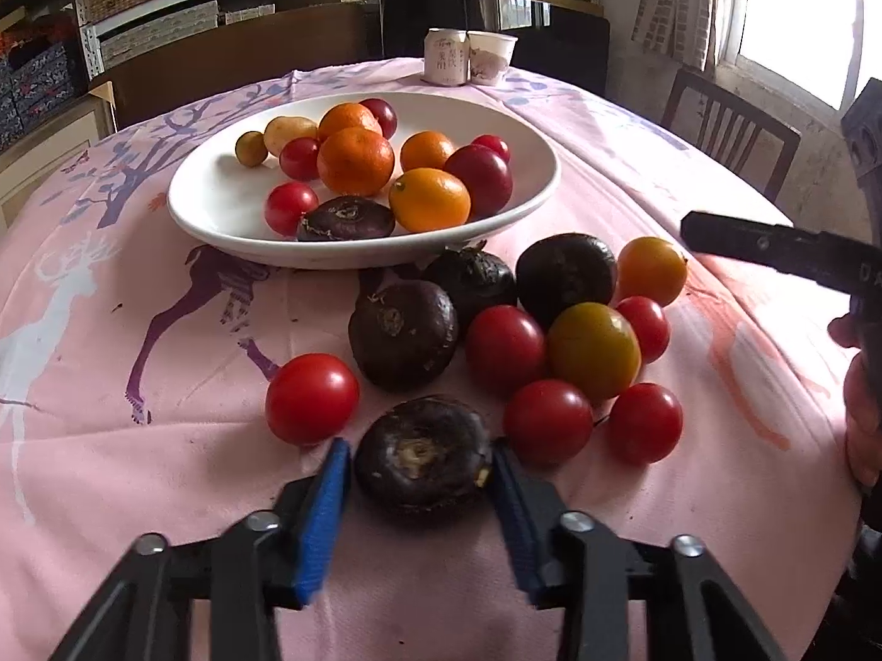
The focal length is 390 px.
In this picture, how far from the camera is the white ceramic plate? It's about 8.6 inches away.
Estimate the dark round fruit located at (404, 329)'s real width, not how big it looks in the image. I'd put it at 1.6 inches.
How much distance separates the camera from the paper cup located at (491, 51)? The paper cup located at (491, 51) sits about 16.8 inches away.
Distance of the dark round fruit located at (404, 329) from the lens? Depth: 5.3 inches.
